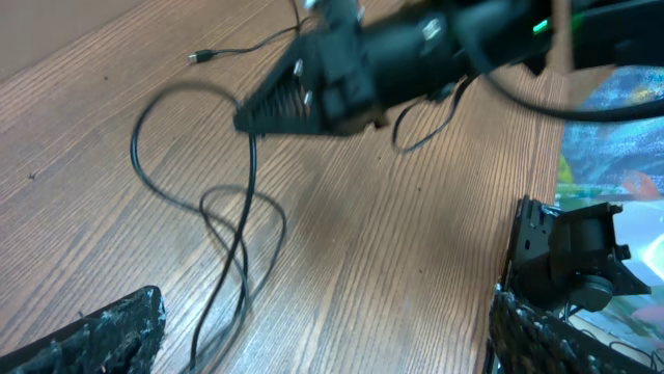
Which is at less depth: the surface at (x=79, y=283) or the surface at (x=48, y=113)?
the surface at (x=79, y=283)
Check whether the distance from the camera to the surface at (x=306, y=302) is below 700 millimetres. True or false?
true
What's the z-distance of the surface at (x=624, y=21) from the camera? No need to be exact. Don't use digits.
one hundred fifty-four millimetres
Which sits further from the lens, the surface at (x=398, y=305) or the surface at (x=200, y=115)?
the surface at (x=200, y=115)
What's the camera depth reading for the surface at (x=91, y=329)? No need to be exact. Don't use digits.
sixty-nine millimetres
